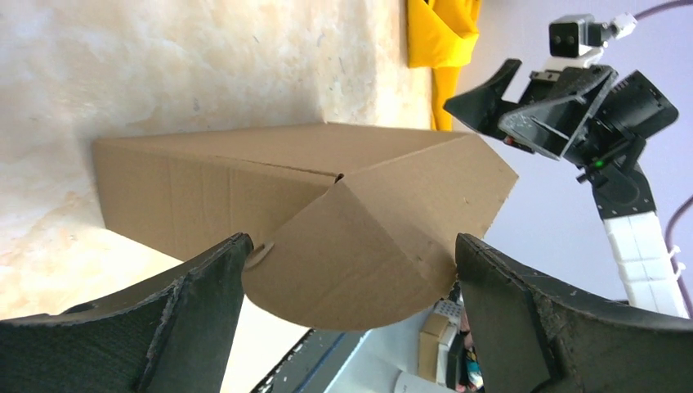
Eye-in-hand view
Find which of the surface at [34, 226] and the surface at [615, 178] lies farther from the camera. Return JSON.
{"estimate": "surface at [615, 178]"}
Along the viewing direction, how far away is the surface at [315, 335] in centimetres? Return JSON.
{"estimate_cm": 49.1}
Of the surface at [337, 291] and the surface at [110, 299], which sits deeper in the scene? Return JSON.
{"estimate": "surface at [337, 291]"}
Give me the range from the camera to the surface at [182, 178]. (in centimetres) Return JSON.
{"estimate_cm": 18.4}
